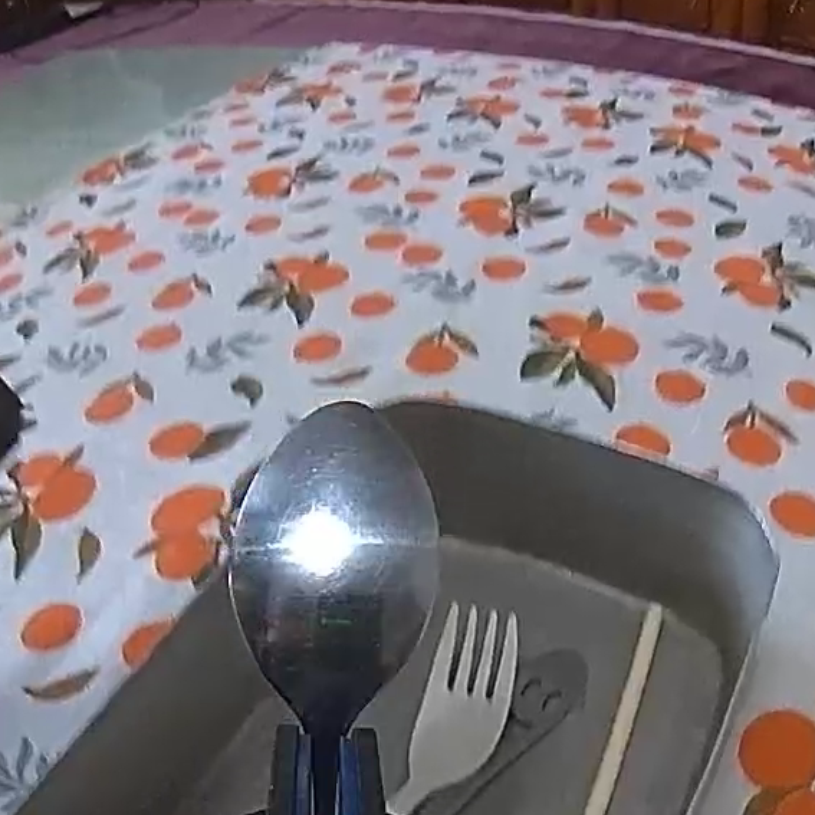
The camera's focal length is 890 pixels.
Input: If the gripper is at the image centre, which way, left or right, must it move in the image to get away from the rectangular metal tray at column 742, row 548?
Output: left
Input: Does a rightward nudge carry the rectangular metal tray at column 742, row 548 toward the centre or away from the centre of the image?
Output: away from the centre
